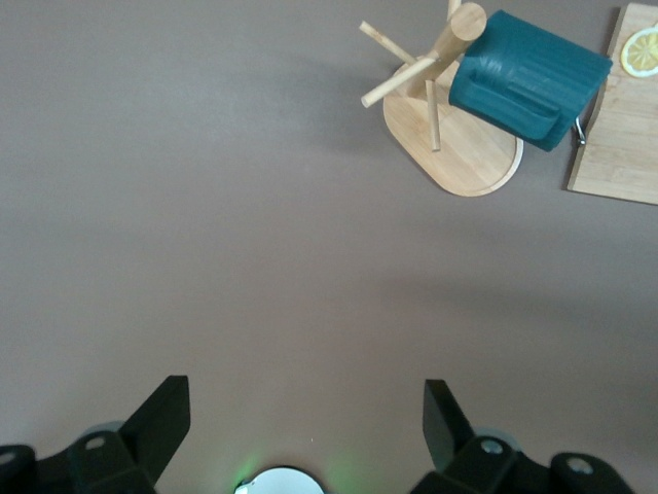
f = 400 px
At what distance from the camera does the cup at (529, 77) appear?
29.3 cm.

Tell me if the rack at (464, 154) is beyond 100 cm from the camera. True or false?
False.

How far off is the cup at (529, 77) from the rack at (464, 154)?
27.2 cm.

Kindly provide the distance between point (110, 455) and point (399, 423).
65.1 cm.

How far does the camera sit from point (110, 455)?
10.0 cm.

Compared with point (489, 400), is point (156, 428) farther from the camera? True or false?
False.

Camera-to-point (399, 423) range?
67.9 cm.

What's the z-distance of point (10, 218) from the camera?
63.6 cm.

